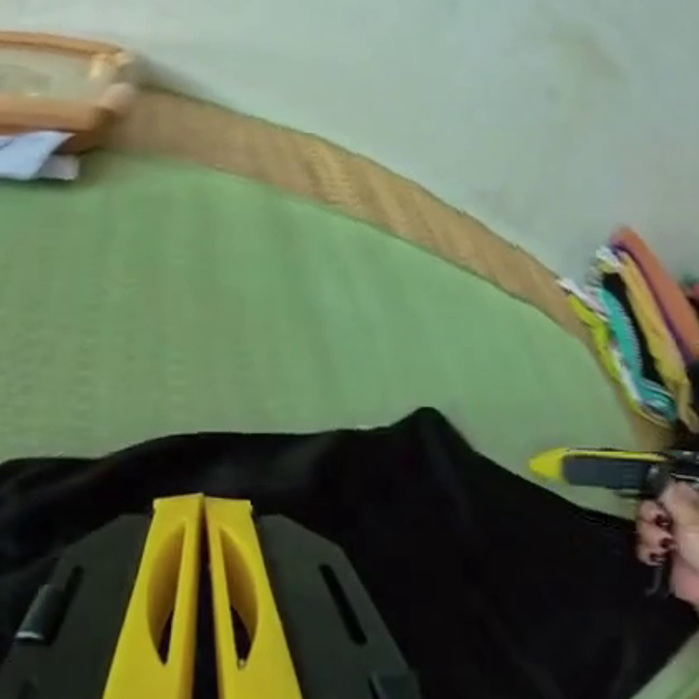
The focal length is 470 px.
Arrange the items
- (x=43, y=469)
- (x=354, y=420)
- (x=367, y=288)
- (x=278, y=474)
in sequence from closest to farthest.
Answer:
(x=43, y=469) → (x=278, y=474) → (x=354, y=420) → (x=367, y=288)

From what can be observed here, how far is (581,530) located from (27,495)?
403mm

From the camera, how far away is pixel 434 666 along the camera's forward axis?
0.205 meters

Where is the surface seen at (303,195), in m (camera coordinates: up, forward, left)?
(0.163, 0.500, 0.041)

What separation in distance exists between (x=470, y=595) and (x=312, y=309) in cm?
22.6

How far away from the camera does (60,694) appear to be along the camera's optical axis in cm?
4.8

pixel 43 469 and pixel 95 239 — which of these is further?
pixel 95 239

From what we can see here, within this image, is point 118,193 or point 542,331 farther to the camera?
point 542,331

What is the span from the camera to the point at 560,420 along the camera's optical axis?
50.8cm

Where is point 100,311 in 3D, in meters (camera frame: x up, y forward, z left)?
(0.030, 0.252, 0.140)

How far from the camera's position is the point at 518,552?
302mm

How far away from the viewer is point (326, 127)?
66.1 centimetres

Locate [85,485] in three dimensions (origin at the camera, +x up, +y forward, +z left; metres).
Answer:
(-0.048, 0.154, 0.100)

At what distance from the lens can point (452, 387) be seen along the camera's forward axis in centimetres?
40.5

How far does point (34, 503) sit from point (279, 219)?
1.143 feet

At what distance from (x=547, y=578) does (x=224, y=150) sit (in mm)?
492

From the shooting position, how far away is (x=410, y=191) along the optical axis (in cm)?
71.1

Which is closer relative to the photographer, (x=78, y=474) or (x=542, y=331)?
(x=78, y=474)

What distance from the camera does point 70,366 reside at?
215 millimetres

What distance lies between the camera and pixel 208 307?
0.989 ft

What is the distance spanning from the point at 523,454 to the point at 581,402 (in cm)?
23.4

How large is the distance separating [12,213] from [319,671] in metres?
0.341

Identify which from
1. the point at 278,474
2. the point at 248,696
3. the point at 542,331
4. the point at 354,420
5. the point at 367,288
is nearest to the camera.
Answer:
the point at 248,696
